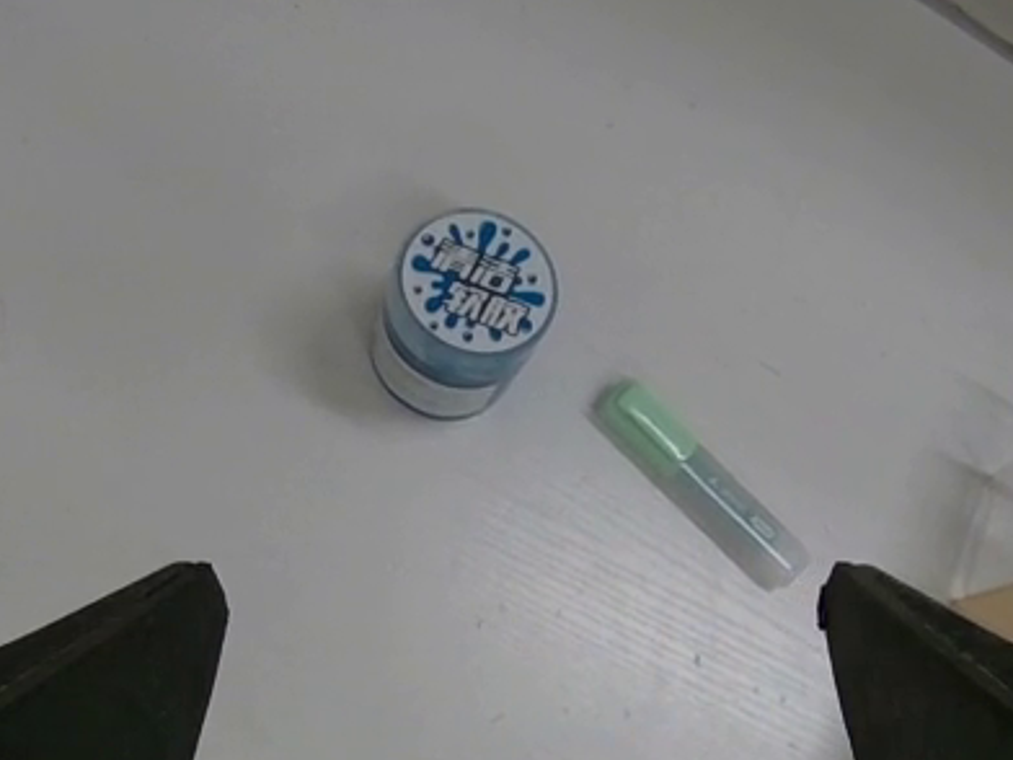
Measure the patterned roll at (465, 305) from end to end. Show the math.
Real size ≈ 8.9 cm
Edge pixels: (413, 410), (509, 218)
Size in the image = sqrt((509 - 413)^2 + (410 - 218)^2) = 215 px
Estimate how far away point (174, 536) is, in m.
0.393
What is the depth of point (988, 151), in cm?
57.7
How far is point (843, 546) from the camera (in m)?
0.478
